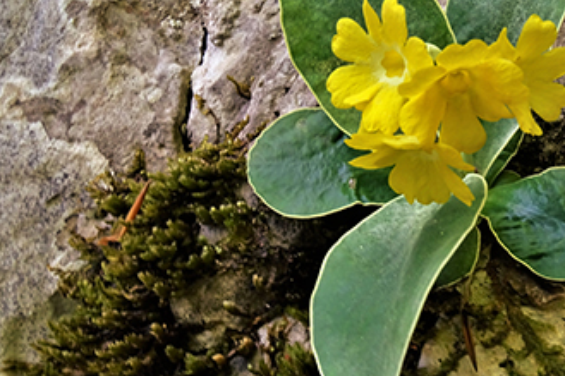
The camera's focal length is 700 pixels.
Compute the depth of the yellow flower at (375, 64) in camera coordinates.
It's 12.3 centimetres away.
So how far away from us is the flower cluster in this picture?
About 11.4 centimetres from the camera.
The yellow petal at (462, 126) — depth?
Somewhere near 11.6 centimetres.
